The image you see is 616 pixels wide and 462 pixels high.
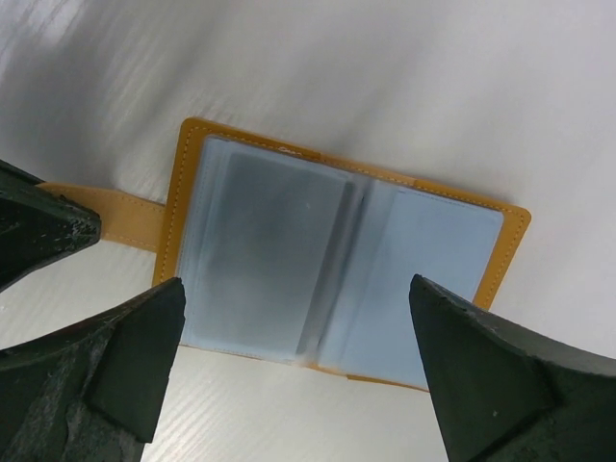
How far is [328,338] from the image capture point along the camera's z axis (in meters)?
0.178

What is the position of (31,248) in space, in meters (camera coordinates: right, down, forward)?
(-0.097, 0.005, 0.131)

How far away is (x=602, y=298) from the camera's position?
199mm

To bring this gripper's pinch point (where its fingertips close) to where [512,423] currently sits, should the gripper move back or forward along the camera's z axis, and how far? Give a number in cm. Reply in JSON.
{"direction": "back", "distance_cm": 7.1}

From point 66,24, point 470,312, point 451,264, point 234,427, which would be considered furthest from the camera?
point 234,427

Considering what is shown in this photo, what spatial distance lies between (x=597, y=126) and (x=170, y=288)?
0.197m

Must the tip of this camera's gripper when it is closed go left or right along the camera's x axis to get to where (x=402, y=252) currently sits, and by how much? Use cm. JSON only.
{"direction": "right", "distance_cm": 4.6}

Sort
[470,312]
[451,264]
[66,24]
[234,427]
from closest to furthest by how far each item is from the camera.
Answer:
[470,312]
[66,24]
[451,264]
[234,427]

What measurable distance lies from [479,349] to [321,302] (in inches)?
3.44

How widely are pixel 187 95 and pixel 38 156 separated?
0.214 feet

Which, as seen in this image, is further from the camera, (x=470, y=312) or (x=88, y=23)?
(x=88, y=23)

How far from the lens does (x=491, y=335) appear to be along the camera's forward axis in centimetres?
9.0

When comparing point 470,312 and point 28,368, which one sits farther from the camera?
point 470,312

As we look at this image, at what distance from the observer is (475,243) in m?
0.172

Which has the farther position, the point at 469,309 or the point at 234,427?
the point at 234,427

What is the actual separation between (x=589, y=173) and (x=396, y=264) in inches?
4.08

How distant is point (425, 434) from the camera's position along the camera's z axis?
0.700 ft

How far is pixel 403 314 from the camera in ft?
0.582

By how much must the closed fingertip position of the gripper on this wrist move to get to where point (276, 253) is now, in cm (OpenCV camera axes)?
(-1.0, -1.2, 1.5)

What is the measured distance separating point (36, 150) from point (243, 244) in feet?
0.297

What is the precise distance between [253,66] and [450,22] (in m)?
0.082

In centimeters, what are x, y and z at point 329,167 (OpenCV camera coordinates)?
(0.9, -2.8, 15.7)

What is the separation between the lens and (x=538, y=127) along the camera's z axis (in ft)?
0.553

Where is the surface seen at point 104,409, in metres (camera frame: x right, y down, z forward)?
(-0.048, 0.041, 0.087)

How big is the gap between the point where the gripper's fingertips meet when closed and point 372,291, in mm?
41

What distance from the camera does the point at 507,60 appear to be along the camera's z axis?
0.159 m

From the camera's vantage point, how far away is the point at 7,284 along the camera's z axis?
0.429ft
